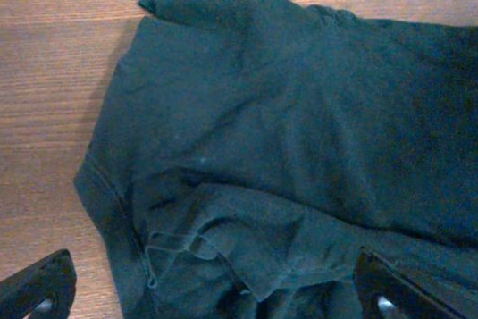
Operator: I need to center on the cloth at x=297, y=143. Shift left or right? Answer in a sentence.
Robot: To grasp the cloth at x=297, y=143, the jaws have to slide right.
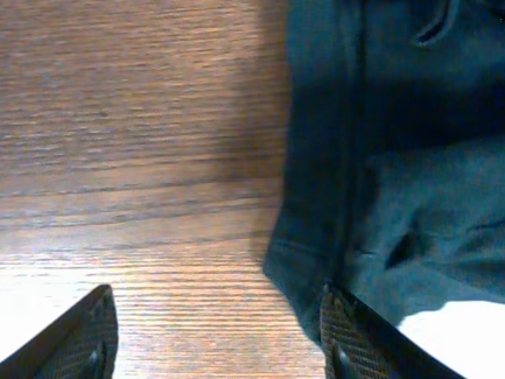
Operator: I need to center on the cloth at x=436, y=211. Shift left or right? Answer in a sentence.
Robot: To grasp the cloth at x=436, y=211, the jaws have to slide right.
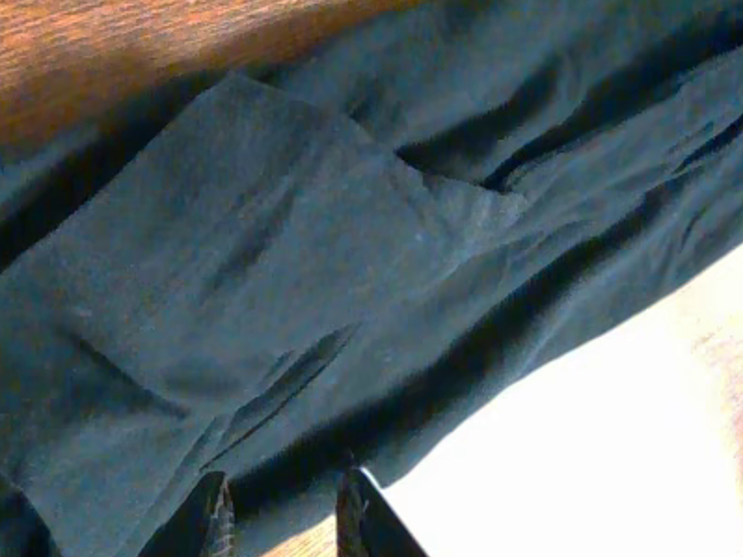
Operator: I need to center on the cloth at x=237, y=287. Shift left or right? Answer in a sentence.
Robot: To grasp the cloth at x=237, y=287, the jaws have to slide left.
